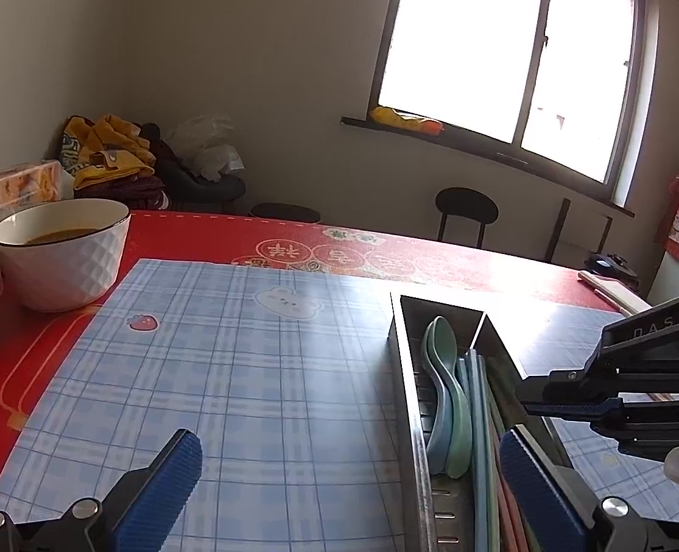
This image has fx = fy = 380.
Looking at this photo, what's the depth of the surface at 111,56?

84.2 cm.

Find the distance between the surface at 667,363 and the camera.

11.0 cm.

I'm trying to tell which is farther from the camera, the surface at 555,388 or the surface at 142,182.

The surface at 142,182.

From the viewpoint of this shot, is the surface at 612,289 under 100 cm away? True or false?

True.

Please report the distance between the lens and the surface at 269,155.

122.3 cm.

